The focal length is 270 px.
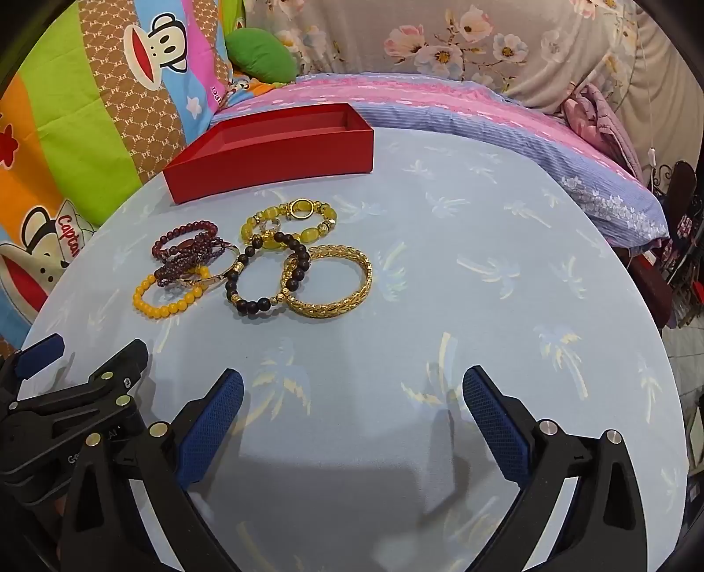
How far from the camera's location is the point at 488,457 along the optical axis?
0.101 m

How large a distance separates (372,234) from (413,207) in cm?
5.8

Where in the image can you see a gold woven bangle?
(352, 303)

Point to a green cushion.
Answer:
(262, 55)

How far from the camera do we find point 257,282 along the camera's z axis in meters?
0.177

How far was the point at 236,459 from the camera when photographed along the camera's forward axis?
10.3 cm

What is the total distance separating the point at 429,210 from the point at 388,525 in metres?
0.232

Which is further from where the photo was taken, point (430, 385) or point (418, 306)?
point (418, 306)

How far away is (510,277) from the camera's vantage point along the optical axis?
0.576 feet

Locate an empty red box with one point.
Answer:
(273, 158)

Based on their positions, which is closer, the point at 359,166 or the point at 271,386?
the point at 271,386

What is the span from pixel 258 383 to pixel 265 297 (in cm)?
5.9

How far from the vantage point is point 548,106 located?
2.507ft

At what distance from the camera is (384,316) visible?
15.7cm

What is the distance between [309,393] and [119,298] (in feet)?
0.618

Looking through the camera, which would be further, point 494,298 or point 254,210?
point 254,210

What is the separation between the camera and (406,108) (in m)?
0.441

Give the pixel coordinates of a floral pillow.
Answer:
(484,40)

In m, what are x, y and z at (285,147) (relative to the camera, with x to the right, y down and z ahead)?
(-0.069, -0.152, 0.244)

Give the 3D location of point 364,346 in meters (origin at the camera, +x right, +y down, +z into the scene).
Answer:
(0.006, 0.027, 0.144)

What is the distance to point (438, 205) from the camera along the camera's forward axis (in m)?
0.237
